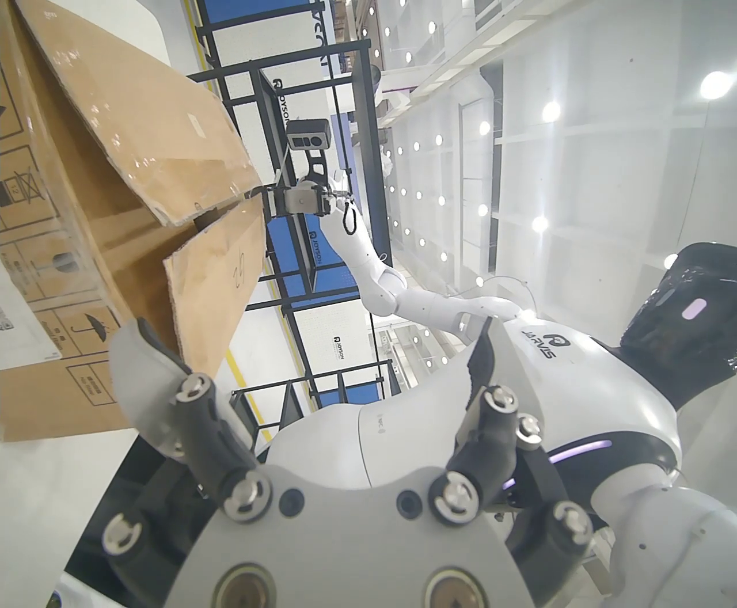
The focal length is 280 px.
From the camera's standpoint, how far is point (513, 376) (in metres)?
0.092

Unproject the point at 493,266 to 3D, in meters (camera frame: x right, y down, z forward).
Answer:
(2.842, -0.845, 5.486)

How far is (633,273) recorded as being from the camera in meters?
3.454

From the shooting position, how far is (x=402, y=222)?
7.310 m

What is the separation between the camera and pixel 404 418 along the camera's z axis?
465 mm

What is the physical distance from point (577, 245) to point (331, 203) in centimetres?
506.0

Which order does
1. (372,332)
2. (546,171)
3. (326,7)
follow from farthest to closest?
(546,171), (372,332), (326,7)

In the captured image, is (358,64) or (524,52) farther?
(524,52)

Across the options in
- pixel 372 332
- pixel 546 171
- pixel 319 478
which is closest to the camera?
pixel 319 478

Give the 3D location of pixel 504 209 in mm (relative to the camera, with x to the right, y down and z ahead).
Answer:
(2760, -1801, 4925)

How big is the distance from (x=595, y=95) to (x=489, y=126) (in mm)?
1610

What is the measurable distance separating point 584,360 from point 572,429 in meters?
0.103

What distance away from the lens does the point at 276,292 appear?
133.24 inches

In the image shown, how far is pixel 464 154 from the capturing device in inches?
203.08

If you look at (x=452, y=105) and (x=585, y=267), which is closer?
(x=585, y=267)

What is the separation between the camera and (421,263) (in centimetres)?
716.7

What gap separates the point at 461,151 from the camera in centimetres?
519.3

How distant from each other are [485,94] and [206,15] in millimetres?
4295

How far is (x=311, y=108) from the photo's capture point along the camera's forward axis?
2.558m

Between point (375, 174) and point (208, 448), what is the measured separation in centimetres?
105.0

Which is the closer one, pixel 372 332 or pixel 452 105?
pixel 372 332

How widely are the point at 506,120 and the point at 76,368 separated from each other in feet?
19.353

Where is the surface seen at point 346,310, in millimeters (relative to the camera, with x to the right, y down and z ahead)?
(-66, 14, 3391)
